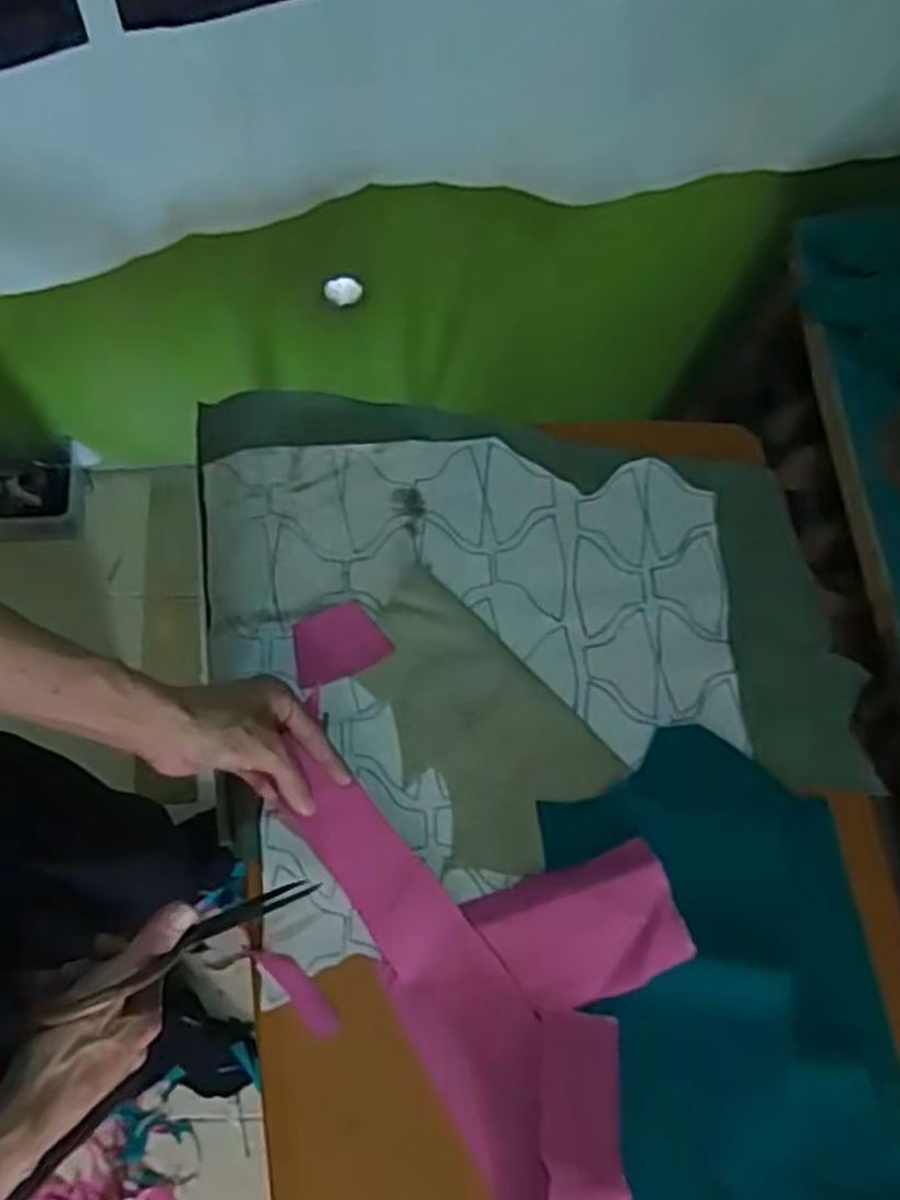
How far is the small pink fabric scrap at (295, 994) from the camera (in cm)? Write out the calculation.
Edge pixels: (259, 949), (330, 1034)
Actual size ≈ 7.9 cm
Size in pixels = √((330 − 259)² + (1034 − 949)²) = 111 px
Focal length ≈ 870 px
Distance = focal length × actual size ÷ size in pixels = 870 × 7.9 ÷ 111 = 61.9 cm
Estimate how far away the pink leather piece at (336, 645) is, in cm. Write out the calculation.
Edge pixels: (296, 676), (390, 642)
Actual size ≈ 8.1 cm
Size in pixels = √((390 − 296)² + (676 − 642)²) = 100 px
Distance = focal length × actual size ÷ size in pixels = 870 × 8.1 ÷ 100 = 70.5 cm
